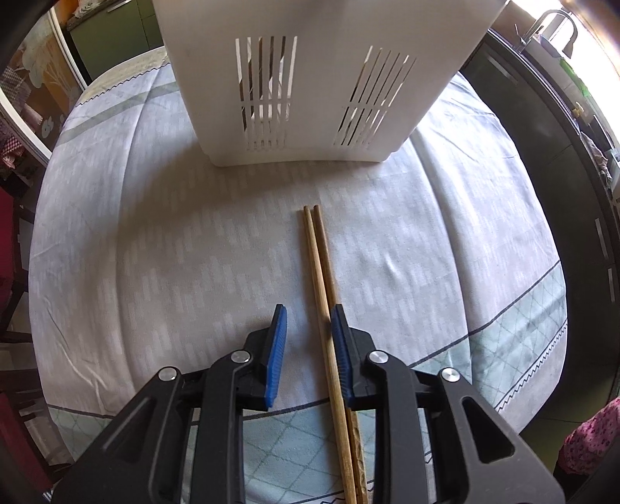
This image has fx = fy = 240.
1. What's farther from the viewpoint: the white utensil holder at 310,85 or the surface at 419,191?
The surface at 419,191
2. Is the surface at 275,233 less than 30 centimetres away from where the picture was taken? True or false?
True
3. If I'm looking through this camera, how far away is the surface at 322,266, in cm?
14.2 centimetres
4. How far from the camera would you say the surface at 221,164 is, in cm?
14.7 centimetres
